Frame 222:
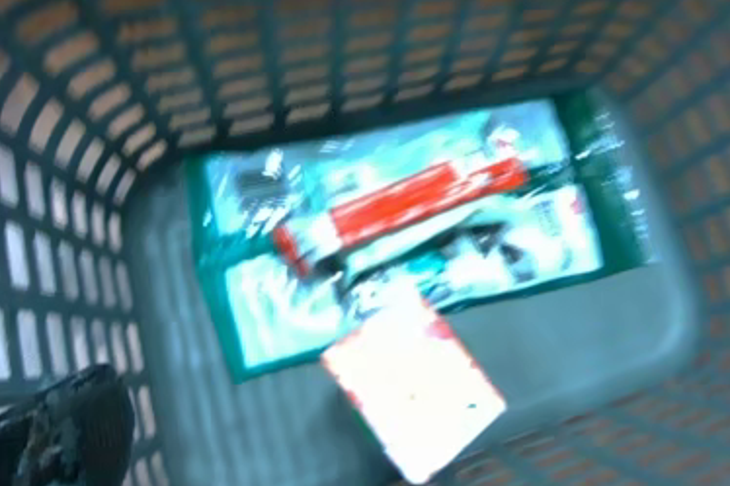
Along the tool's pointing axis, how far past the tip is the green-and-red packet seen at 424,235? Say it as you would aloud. Twenty-seven centimetres.
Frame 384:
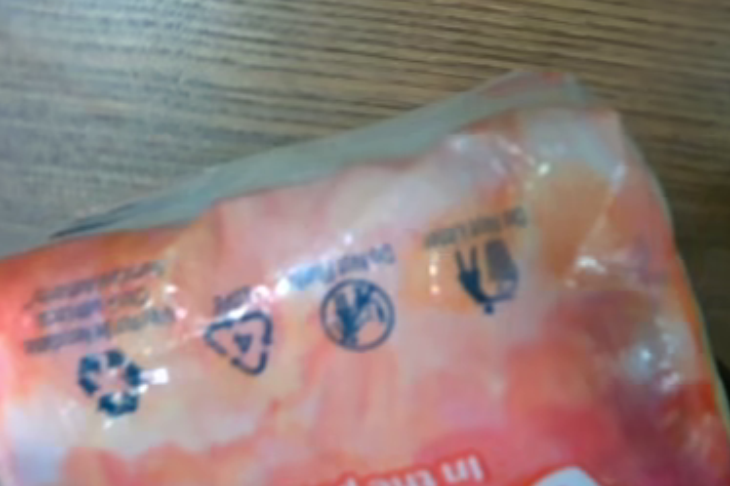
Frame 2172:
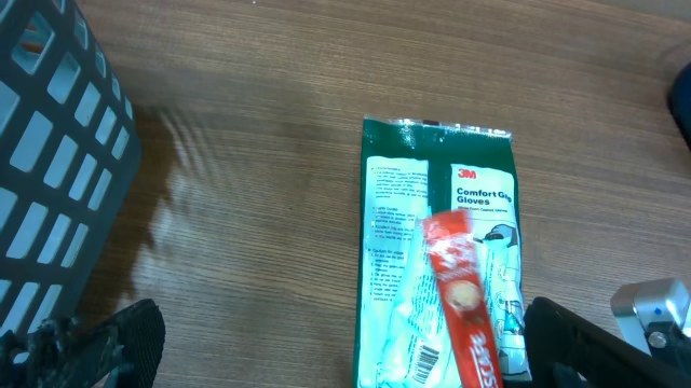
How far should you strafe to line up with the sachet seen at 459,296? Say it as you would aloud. Right seven centimetres.
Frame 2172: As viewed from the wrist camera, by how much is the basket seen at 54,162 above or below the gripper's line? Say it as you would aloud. Up one centimetre.
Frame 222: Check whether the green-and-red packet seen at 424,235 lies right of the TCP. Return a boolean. False
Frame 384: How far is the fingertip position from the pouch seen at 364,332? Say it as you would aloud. Four centimetres.
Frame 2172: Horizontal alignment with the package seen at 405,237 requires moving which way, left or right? Right.
